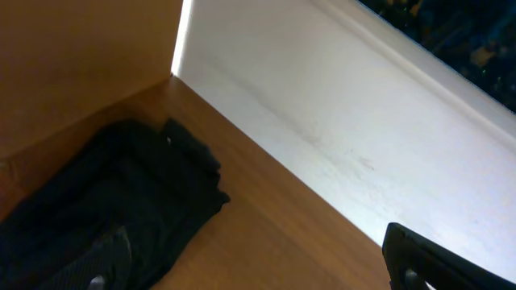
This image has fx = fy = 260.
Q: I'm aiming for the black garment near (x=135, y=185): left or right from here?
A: left
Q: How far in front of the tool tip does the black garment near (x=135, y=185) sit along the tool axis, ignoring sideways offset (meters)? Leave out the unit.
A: 0.296
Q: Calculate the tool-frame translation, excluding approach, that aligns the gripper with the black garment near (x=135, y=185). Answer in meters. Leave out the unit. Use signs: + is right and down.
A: (-0.209, 0.183)
